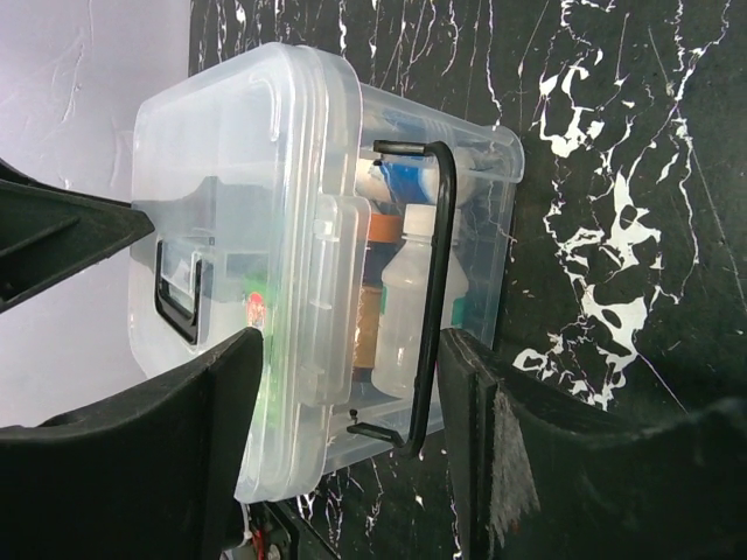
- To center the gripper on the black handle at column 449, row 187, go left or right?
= right
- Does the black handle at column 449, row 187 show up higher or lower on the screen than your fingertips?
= higher
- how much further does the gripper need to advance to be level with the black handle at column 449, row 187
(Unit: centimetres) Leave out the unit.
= 3.3
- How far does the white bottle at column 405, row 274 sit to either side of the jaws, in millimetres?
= right 20
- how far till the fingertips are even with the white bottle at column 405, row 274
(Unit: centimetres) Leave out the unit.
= 2.7
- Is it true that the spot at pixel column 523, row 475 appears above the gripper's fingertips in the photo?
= no
